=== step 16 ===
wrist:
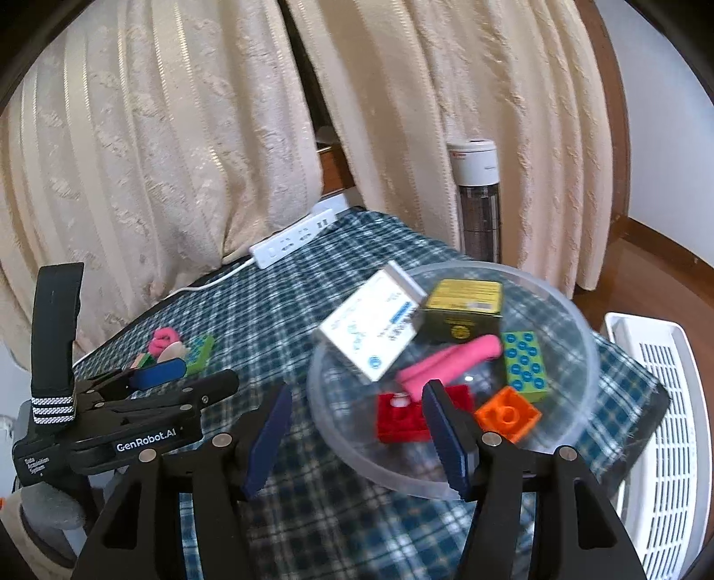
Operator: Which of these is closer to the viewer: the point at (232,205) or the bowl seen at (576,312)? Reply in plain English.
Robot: The bowl seen at (576,312) is the nearer one.
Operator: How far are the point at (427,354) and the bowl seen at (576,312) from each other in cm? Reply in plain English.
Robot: It's about 13.8 centimeters.
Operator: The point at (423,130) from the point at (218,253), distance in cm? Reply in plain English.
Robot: Best guess: 47.9 centimeters.
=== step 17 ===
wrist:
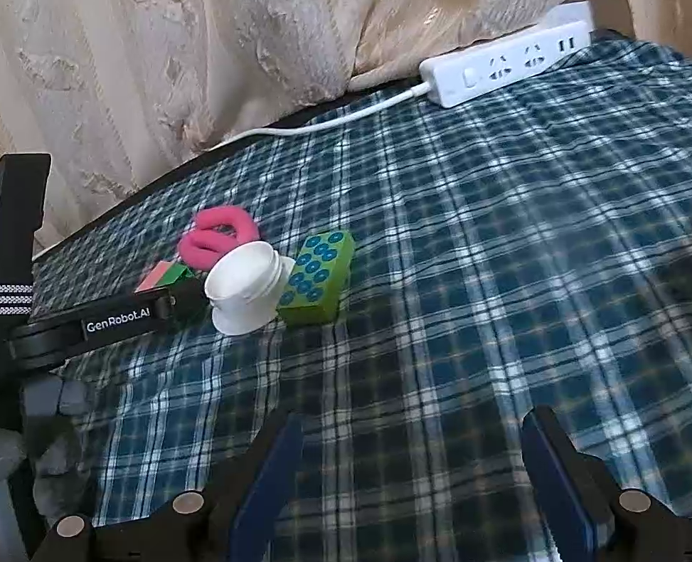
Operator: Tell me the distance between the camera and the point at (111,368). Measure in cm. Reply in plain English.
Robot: Close to 28.9 centimeters.
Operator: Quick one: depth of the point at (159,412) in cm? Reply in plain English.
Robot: Close to 23.4 centimeters.
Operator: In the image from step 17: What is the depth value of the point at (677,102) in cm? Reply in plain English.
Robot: About 25.7 centimeters from the camera.
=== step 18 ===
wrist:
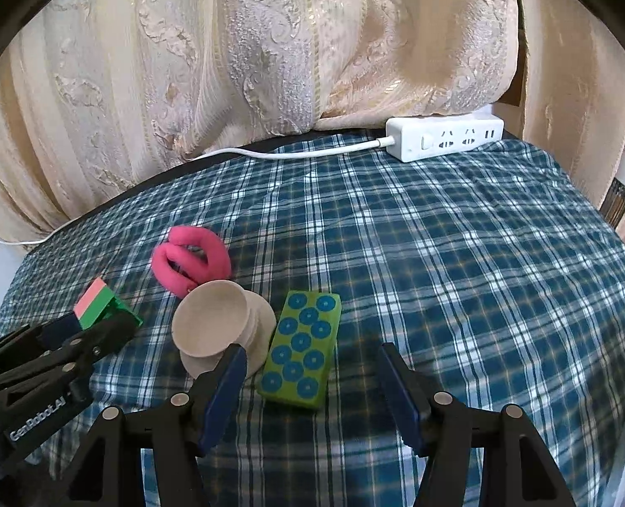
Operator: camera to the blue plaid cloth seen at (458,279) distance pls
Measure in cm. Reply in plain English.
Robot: It's about 14.4 centimeters away.
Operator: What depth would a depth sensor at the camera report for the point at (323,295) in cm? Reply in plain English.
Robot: Its depth is about 13.7 centimeters.
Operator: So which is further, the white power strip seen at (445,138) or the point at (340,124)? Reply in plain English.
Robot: That's the point at (340,124).
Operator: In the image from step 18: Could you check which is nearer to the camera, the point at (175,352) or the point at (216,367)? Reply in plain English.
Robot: Should be the point at (216,367).
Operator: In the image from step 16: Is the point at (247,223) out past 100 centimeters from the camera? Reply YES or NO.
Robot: NO
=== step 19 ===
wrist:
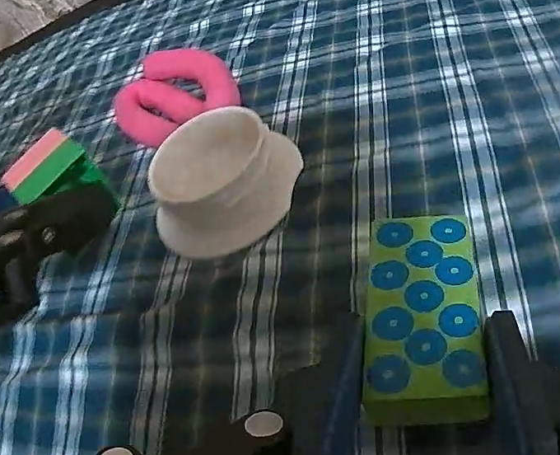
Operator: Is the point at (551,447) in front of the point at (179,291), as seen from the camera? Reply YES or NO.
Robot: YES
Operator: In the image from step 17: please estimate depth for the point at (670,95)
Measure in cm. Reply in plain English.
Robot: Somewhere near 26.5 centimeters.
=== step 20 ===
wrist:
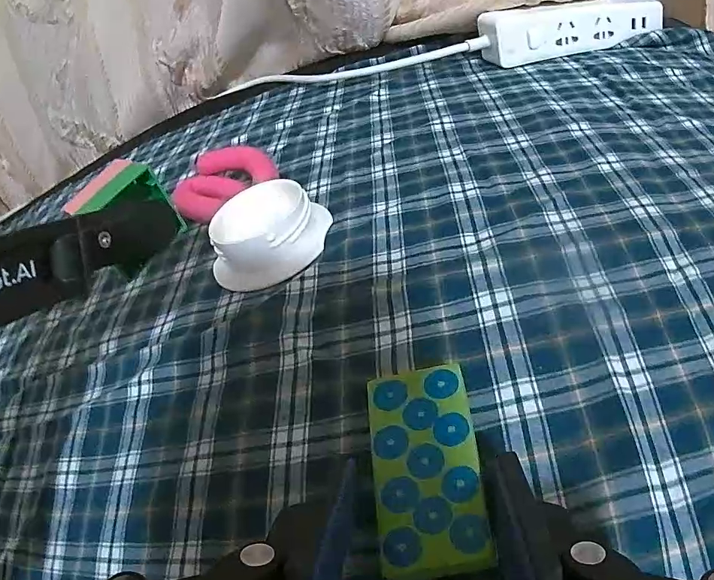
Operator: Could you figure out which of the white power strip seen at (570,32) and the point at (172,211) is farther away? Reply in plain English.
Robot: The white power strip seen at (570,32) is more distant.
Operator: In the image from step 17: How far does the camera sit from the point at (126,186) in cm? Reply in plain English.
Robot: Roughly 56.2 centimeters.
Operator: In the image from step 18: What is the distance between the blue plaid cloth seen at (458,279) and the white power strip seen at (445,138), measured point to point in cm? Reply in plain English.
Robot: My estimate is 19.0 centimeters.
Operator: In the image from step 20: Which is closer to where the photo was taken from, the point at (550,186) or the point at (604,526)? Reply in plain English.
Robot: The point at (604,526), I think.
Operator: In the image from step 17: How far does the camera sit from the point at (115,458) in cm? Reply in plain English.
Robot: 22.4 centimeters or so.
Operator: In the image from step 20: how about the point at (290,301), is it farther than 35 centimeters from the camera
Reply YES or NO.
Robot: NO
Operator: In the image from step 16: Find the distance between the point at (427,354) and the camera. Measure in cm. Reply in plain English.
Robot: Looks like 23.6 centimeters.
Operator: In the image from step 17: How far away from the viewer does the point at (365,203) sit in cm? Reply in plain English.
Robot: Around 30.3 centimeters.
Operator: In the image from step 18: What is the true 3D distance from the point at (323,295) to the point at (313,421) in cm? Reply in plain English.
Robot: 6.5 centimeters or so.
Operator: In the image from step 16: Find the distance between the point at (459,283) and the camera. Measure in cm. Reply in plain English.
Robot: Maybe 24.5 centimeters.
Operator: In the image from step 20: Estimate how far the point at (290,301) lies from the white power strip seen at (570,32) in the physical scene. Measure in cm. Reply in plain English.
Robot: Straight line: 31.9 centimeters.
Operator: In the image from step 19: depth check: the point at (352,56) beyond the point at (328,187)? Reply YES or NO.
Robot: YES
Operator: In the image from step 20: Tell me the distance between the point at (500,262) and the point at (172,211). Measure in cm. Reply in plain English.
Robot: I get 12.6 centimeters.
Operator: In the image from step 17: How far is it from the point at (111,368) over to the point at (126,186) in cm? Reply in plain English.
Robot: It comes to 36.4 centimeters.
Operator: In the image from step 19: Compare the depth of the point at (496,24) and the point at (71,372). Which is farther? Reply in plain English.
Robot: The point at (496,24) is the farther one.
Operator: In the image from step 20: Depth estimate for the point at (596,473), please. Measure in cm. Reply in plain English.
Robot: Somewhere near 11.0 centimeters.
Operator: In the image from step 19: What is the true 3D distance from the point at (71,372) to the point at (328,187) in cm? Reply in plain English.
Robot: Best guess: 12.3 centimeters.
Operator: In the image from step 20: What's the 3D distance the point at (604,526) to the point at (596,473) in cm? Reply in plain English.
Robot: They're about 1.6 centimeters apart.
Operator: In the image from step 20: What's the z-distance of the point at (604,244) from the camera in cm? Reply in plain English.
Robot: Roughly 16.7 centimeters.
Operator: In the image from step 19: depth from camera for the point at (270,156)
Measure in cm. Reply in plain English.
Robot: Estimated at 18.6 centimeters.
